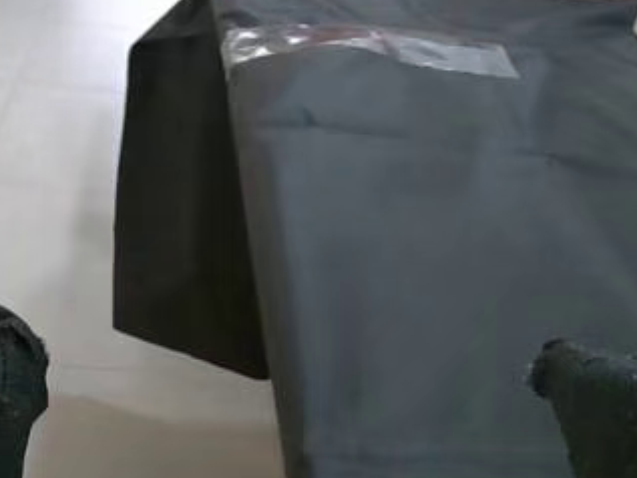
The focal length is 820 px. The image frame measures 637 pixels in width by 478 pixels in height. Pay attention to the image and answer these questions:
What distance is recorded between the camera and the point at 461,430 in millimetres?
234

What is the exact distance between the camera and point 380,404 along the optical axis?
237 millimetres

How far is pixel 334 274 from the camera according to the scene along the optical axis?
290mm

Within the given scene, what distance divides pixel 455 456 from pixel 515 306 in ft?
0.276

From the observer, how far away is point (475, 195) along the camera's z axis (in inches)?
14.18

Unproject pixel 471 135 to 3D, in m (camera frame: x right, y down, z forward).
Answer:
(0.075, -0.051, 0.415)

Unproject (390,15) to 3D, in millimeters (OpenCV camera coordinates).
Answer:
(49, -154, 570)

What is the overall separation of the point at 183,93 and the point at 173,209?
0.131 metres

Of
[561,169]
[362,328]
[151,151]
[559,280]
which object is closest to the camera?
[362,328]

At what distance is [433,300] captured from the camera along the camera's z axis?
28.8 centimetres

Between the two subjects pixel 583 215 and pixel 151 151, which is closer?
pixel 583 215

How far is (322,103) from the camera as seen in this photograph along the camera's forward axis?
1.358 ft

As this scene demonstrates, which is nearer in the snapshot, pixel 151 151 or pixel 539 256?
pixel 539 256

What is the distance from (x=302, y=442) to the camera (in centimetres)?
22.2

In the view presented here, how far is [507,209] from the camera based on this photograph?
1.164ft

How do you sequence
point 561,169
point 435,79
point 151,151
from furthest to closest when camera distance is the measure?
point 151,151 > point 435,79 > point 561,169

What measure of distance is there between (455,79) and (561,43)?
0.481 ft

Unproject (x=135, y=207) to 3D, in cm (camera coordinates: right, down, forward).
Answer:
(-19.4, -3.2, 84.9)

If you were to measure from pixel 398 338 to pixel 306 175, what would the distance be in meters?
0.109

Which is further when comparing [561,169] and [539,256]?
[561,169]

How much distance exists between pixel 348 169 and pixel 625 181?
0.462 ft

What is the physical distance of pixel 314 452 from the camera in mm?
218

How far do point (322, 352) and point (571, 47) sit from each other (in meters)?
0.403
